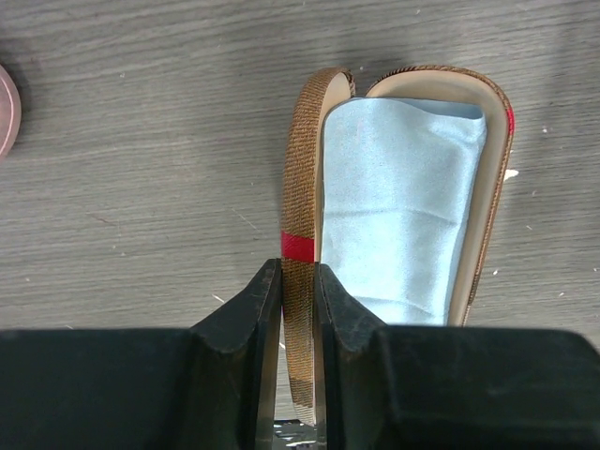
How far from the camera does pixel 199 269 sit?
0.222 metres

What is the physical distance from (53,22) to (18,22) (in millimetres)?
16

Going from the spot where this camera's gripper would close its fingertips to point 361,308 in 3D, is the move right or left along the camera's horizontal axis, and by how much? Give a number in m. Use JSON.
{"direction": "right", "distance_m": 0.018}

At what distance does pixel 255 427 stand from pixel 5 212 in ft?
0.689

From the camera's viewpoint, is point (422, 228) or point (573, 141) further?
point (573, 141)

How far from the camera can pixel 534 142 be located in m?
0.187

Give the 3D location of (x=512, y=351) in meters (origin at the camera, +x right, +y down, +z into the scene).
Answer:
(0.019, 0.011, 0.033)

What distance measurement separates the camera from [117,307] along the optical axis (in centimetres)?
23.6

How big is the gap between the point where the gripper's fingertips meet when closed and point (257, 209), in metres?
0.064

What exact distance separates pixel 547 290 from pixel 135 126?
26.0cm

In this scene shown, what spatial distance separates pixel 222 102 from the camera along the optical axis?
0.583ft

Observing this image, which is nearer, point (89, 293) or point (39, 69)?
point (39, 69)

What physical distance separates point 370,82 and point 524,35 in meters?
0.071

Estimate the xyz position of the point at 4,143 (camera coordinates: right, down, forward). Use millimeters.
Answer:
(-137, -38, 168)

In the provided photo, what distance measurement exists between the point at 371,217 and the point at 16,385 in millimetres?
135

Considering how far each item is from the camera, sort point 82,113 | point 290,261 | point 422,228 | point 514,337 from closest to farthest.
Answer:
point 514,337 < point 290,261 < point 422,228 < point 82,113

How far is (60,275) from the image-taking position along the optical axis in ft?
0.735

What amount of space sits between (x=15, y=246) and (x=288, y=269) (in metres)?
0.186

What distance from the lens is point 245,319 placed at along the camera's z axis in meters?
0.086

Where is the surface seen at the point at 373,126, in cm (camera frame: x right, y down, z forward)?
(2.8, -3.9, 14.2)

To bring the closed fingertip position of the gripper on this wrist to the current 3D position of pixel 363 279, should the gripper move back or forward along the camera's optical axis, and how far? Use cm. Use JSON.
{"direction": "forward", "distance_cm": 2.0}

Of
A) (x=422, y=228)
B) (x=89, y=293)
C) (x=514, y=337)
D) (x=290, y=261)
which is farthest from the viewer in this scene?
(x=89, y=293)

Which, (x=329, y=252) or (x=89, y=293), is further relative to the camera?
(x=89, y=293)

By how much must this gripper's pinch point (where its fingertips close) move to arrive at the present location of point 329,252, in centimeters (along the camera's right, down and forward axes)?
(1.5, -0.5, 1.4)

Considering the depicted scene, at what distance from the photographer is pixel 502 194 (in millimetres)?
200

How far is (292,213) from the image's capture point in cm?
12.3

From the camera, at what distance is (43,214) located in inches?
8.06
